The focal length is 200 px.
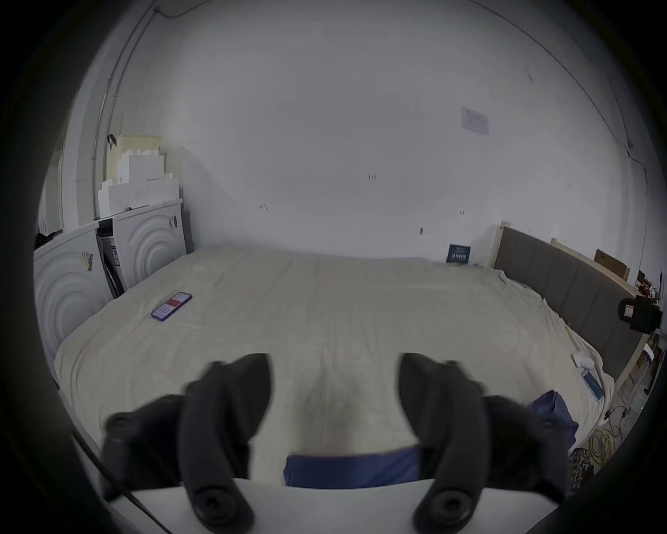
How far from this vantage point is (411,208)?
109.0 centimetres

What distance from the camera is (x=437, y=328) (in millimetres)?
545

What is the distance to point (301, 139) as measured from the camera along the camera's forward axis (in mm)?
974

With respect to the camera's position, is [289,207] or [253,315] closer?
[253,315]

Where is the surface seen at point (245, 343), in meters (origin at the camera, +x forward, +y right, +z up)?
(0.451, -0.229, -0.195)

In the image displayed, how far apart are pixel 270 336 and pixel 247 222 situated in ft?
3.045

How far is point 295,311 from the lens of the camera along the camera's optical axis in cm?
59.7

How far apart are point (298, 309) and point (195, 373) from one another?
36.3cm

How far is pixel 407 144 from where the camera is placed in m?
0.947

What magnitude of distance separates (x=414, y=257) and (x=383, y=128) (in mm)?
818

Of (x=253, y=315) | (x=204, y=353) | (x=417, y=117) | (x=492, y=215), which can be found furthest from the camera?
(x=492, y=215)

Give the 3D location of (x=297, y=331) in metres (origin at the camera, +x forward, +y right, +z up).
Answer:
(0.513, -0.101, -0.175)

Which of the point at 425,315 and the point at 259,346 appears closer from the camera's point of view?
the point at 259,346

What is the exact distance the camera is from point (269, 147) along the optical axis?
3.265ft

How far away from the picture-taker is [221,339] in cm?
44.8

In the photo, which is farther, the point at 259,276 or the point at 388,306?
the point at 259,276

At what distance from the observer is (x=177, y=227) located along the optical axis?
102.5 cm

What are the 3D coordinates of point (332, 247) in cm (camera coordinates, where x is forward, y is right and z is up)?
(121.0, -1.2, 12.5)

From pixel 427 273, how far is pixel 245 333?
34.28 inches

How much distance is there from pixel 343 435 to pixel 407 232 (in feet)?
3.639

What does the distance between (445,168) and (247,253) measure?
4.240 ft

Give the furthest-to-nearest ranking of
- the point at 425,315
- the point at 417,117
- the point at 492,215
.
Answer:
1. the point at 492,215
2. the point at 417,117
3. the point at 425,315

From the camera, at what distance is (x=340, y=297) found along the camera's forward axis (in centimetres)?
70.0
